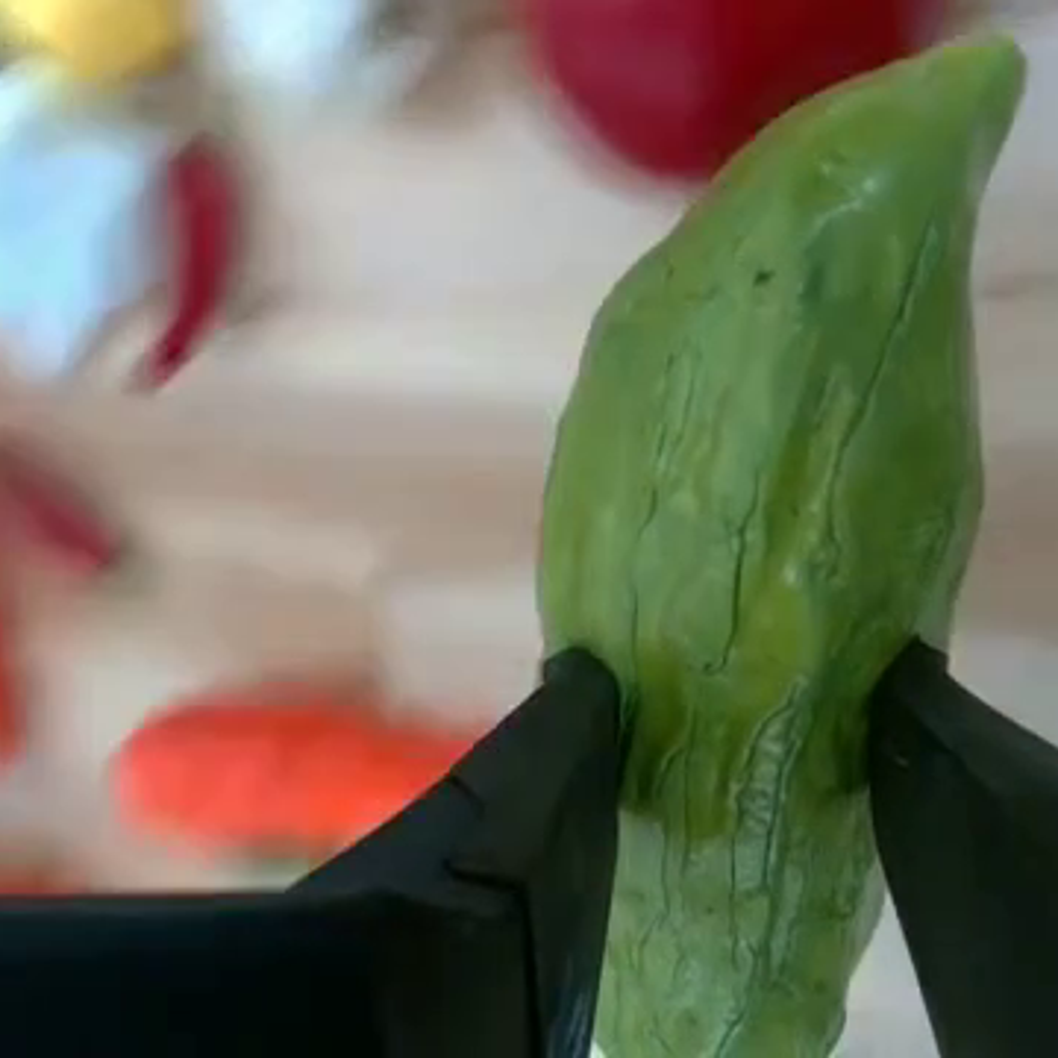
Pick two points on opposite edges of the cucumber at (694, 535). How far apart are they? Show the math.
Actual size ≈ 4.4 cm
Endpoints: (545, 520), (966, 564)
Apparent size = √((966 - 545)² + (564 - 520)²) = 423 px
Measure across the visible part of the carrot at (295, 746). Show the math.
Actual size ≈ 4.5 cm
Endpoints: (292, 849), (297, 685)
Apparent size = √((297 - 292)² + (849 - 685)²) = 164 px
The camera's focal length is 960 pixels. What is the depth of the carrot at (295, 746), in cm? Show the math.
Depth = focal length · actual size / apparent size = 960 · 4.5 / 164 = 26.3 cm
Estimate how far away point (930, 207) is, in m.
0.085
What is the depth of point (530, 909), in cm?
6.0
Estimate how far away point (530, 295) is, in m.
0.210
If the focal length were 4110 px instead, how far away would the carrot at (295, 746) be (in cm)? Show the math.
Depth = focal length · actual size / apparent size = 4110 · 4.5 / 164 = 112.8 cm
